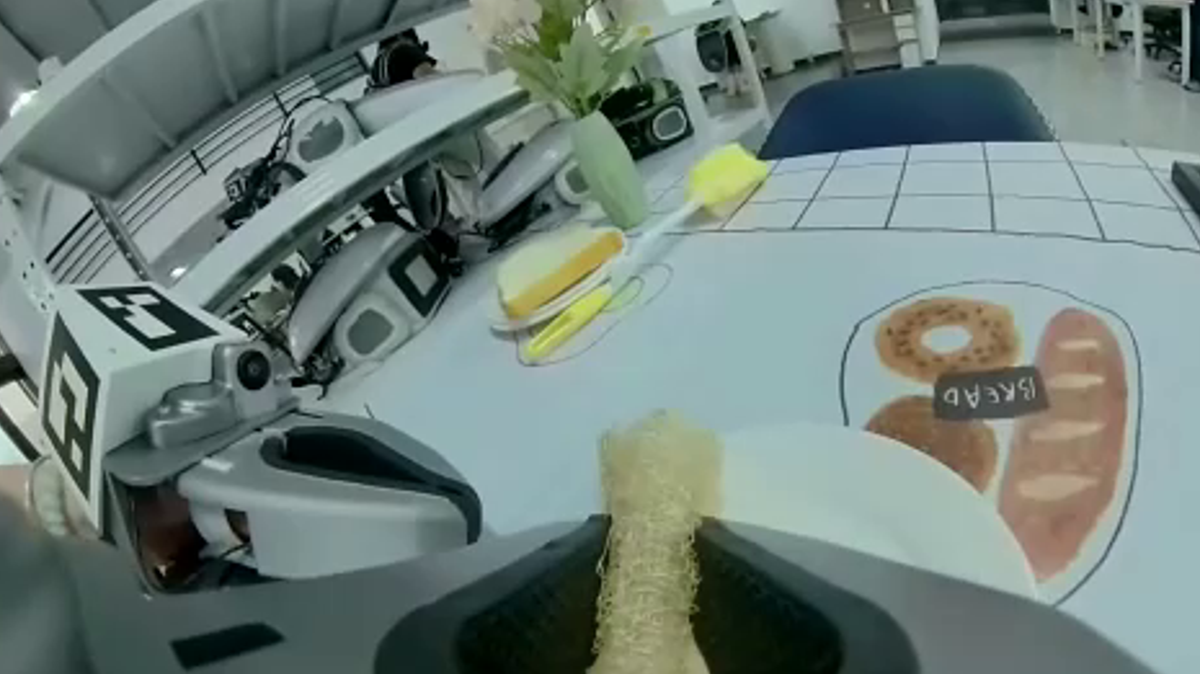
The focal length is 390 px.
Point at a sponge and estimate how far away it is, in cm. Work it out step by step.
Position in the image: (558, 259)
Opposite edges: (501, 297), (606, 227)
Span in the image = √((606 − 501)² + (297 − 227)²) = 126 px
Physical span ≈ 10.6 cm
Depth = focal length × physical span ÷ span in the image = 390 × 10.6 ÷ 126 = 32.8 cm
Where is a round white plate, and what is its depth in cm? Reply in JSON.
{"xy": [852, 489], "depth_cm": 12.0}
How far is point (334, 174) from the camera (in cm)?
51.4
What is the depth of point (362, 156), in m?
0.54
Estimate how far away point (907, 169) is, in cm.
28.2
